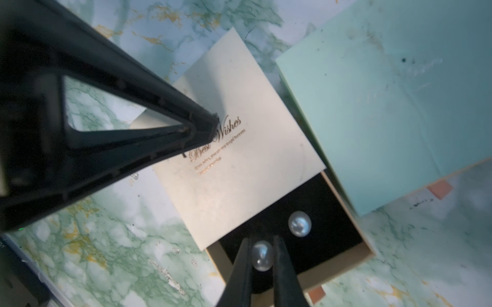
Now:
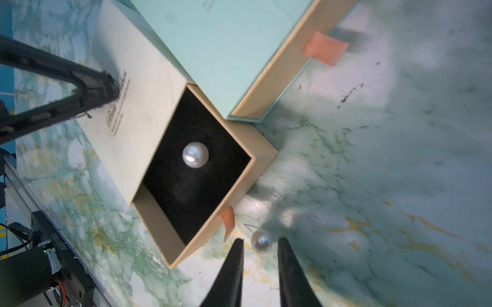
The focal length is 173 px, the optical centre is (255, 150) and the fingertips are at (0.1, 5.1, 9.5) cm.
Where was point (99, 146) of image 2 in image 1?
[167, 175]
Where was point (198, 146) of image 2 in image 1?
[306, 218]
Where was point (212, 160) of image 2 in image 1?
[311, 230]
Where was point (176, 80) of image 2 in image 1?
[312, 163]
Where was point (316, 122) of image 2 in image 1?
[390, 212]
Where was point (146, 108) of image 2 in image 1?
[263, 169]
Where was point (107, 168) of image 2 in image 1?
[174, 201]
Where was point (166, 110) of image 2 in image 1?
[289, 182]
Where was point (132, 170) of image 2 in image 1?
[219, 218]
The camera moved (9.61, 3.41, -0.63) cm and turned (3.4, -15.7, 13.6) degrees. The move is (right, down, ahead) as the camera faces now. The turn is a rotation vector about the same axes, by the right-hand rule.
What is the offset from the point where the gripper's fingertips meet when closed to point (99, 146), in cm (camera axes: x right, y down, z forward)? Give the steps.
Match in image 1: (167, 175)
Lens distortion: small
With the camera's turn undone = (167, 175) rotated by (-3.4, 15.7, -13.6) degrees = (228, 196)
Parallax in x = 228 - 99 = 129 px
Pixels from centre = 228 - 255 = -27 px
Depth = (focal length × move right - pixels from centre × move ahead) / parallax = (173 × 9.61 - (-27) × (-0.63)) / 129 = (1662.53 - 17.01) / 129 = 1645.52 / 129 = 12.8 cm
Right of the camera = (x - centre x) × depth / focal length = (99 - 255) × 12.8 / 173 = -11.5 cm
Down from the camera = (y - centre y) × depth / focal length = (146 - 150) × 12.8 / 173 = -0.3 cm
Offset = (right, down, depth) - fingertips = (-11.5, -0.3, 12.8) - (0.1, 5.1, 9.5) = (-11.6, -5.4, 3.3) cm
Between the fingers? no
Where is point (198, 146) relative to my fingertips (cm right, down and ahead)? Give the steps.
Match in image 1: (306, 218)
Lens distortion: small
With the camera's turn undone = (306, 218) rotated by (-3.4, 15.7, -13.6) degrees = (385, 219)
Parallax in x = 385 - 198 = 187 px
Pixels from centre = 385 - 255 = 130 px
Depth = (focal length × move right - pixels from centre × move ahead) / parallax = (173 × 9.61 - 130 × (-0.63)) / 187 = (1662.53 - (-81.9)) / 187 = 1744.43 / 187 = 9.3 cm
Right of the camera = (x - centre x) × depth / focal length = (198 - 255) × 9.3 / 173 = -3.1 cm
Down from the camera = (y - centre y) × depth / focal length = (146 - 150) × 9.3 / 173 = -0.2 cm
Offset = (right, down, depth) - fingertips = (-3.1, -0.2, 9.3) - (0.1, 5.1, 9.5) = (-3.2, -5.3, -0.2) cm
Between the fingers? no
